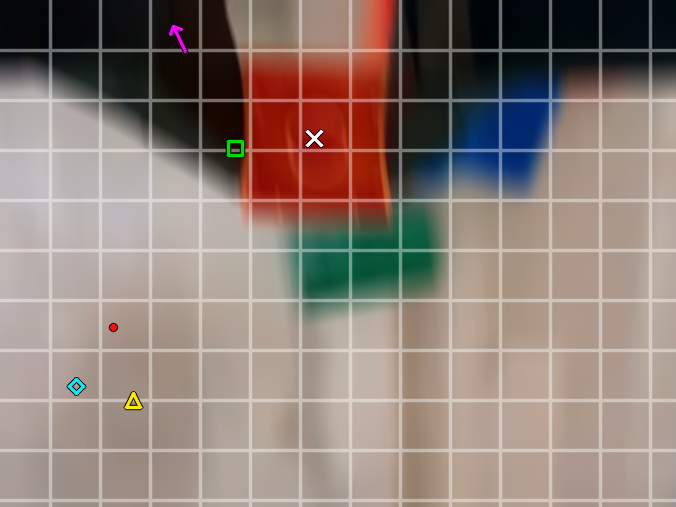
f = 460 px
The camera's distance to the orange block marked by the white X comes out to 0.094 m.
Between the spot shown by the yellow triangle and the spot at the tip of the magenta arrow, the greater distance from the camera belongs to the spot shown by the yellow triangle.
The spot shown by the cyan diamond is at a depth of 0.206 m.
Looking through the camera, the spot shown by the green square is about 0.091 m away.
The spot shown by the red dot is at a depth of 0.203 m.
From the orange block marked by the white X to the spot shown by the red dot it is 0.155 m.
